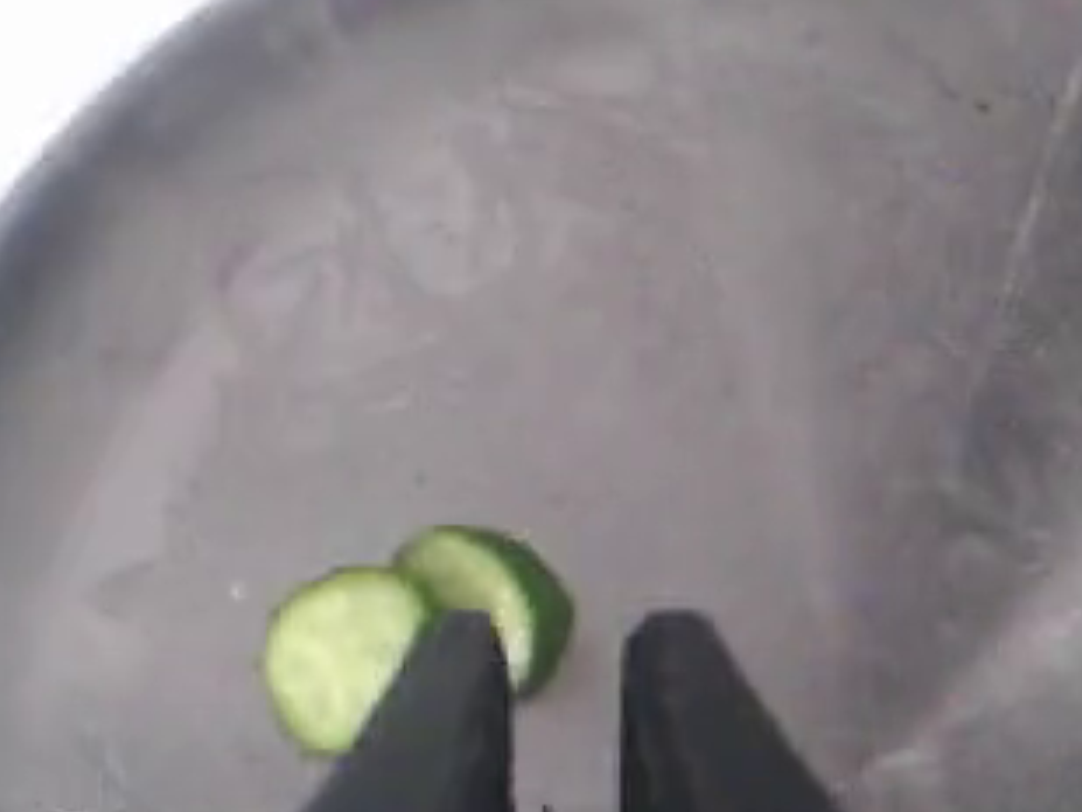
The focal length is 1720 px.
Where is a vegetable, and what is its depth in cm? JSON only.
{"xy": [481, 568], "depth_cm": 21.4}
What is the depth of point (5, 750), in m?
0.22
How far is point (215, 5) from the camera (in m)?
0.24
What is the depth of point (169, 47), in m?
0.23
